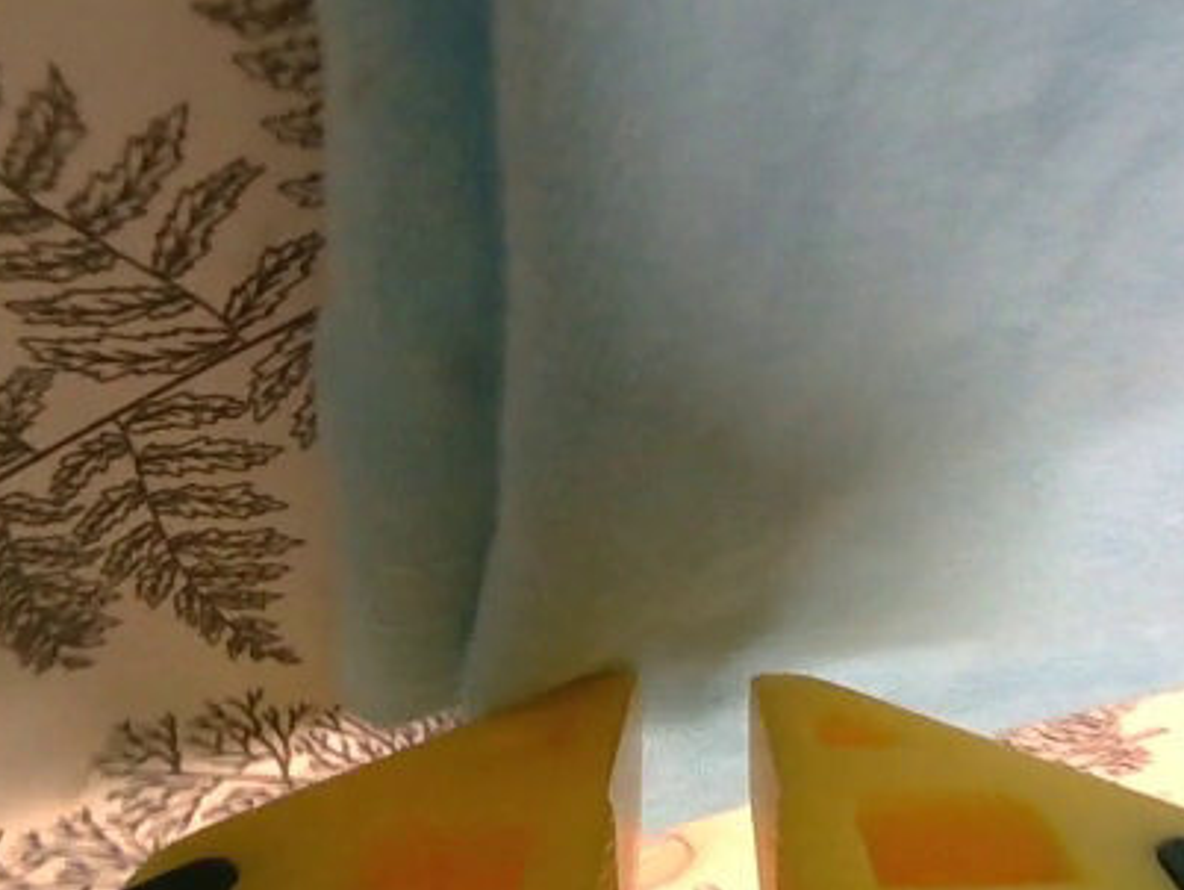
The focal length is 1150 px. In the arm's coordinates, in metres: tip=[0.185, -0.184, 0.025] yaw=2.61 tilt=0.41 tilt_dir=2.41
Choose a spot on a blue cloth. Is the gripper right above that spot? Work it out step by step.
Blue cloth: pixel (970, 81)
Going straight down, the gripper lands at: (664, 664)
Gap right in the image ≈ 0.024 m
Gap up in the image ≈ 0.049 m
Image right, in the arm's axes = (cos(yaw), sin(yaw)) = (cos(2.61), sin(2.61)) = (-0.862, 0.507)
Image up, in the arm's axes = (-sin(yaw), cos(yaw)) = (-0.507, -0.862)
Move = gap right × image right + gap up × image up = 0.024 × (-0.862, 0.507) + 0.049 × (-0.507, -0.862) = (-0.046, -0.030) m
Goal = tip + move = (0.185, -0.184) + (-0.046, -0.030) = (0.139, -0.214) m
Length of the move = √((-0.046)² + (-0.030)²) = 0.055 m
Lined up (within 0.02 m)? 0.055 ≥ 0.02, so no
